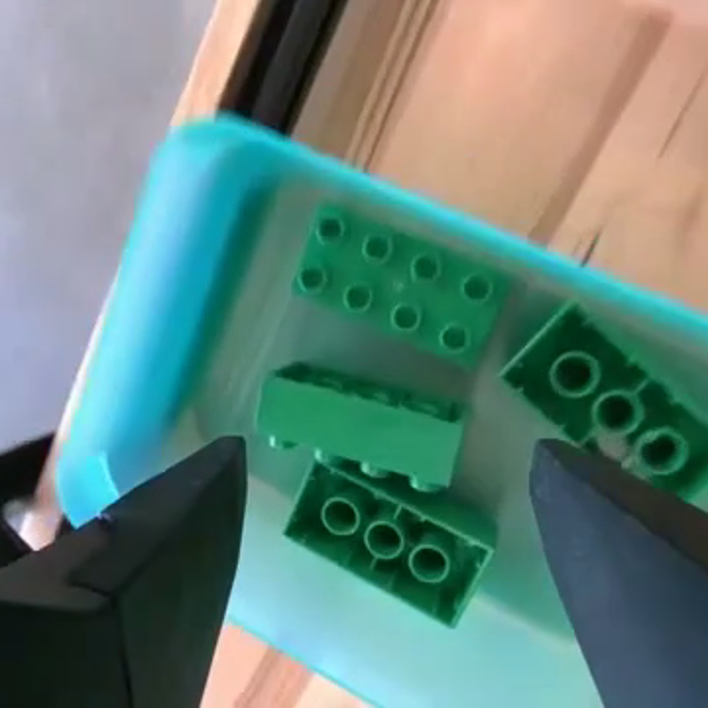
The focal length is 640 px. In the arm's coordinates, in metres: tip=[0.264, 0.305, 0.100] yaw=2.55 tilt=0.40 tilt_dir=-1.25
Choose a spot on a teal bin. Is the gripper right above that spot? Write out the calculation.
Teal bin: at (162, 295)
Going straight down, the gripper lands at: (479, 381)
Error right in the image ≈ -0.090 m
Error up in the image ≈ 0.030 m
Image right, in the arm's axes = (cos(yaw), sin(yaw)) = (cos(2.55), sin(2.55)) = (-0.830, 0.558)
Image up, in the arm's axes = (-sin(yaw), cos(yaw)) = (-0.558, -0.830)
Move = error right · image right + error up · image up = -0.090 · (-0.830, 0.558) + 0.030 · (-0.558, -0.830) = (0.058, -0.075) m
New position = tip + move = (0.264, 0.305) + (0.058, -0.075) = (0.322, 0.230) m
Distance to move = √(0.058² + (-0.075)²) = 0.095 m
Lined up (within 0.02 m)? 0.095 ≥ 0.02, so no
